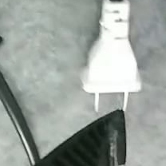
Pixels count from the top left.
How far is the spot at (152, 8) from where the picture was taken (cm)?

14.1 cm

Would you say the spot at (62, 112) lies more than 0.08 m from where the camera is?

Yes

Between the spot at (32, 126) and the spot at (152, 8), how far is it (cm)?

8.4 cm

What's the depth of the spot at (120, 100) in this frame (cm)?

17.5 cm

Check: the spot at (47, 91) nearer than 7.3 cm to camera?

No

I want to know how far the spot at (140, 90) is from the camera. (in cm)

17.1 cm

